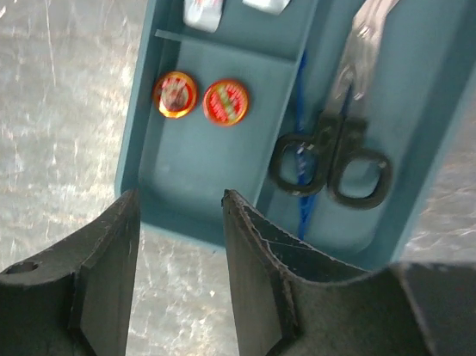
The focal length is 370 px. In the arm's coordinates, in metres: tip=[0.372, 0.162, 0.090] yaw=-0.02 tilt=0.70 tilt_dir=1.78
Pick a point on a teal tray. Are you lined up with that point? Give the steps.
Teal tray: pixel (192, 180)
Where the gripper would land if it went straight down: (206, 156)
Gap right in the image ≈ -0.009 m
Gap up in the image ≈ -0.016 m
Image right, in the arm's axes = (cos(yaw), sin(yaw)) = (cos(-0.02), sin(-0.02)) = (1.000, -0.020)
Image up, in the arm's axes = (-sin(yaw), cos(yaw)) = (0.020, 1.000)
Move = gap right * image right + gap up * image up = -0.009 * (1.000, -0.020) + (-0.016) * (0.020, 1.000) = (-0.009, -0.016) m
Goal = tip + move = (0.372, 0.162) + (-0.009, -0.016) = (0.363, 0.146) m
Distance to move = sqrt((-0.009)^2 + (-0.016)^2) = 0.018 m
Lined up (within 0.02 m)? 0.018 < 0.02, so yes
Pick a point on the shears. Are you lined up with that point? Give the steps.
Shears: pixel (368, 24)
Where the gripper would land if it went straight down: (206, 156)
Gap right in the image ≈ 0.082 m
Gap up in the image ≈ 0.073 m
Image right, in the arm's axes = (cos(yaw), sin(yaw)) = (cos(-0.02), sin(-0.02)) = (1.000, -0.020)
Image up, in the arm's axes = (-sin(yaw), cos(yaw)) = (0.020, 1.000)
Move = gap right * image right + gap up * image up = 0.082 * (1.000, -0.020) + 0.073 * (0.020, 1.000) = (0.083, 0.071) m
Goal = tip + move = (0.372, 0.162) + (0.083, 0.071) = (0.455, 0.233) m
Distance to move = sqrt(0.083^2 + 0.071^2) = 0.109 m
Lined up (within 0.02 m)? 0.109 >= 0.02, so no
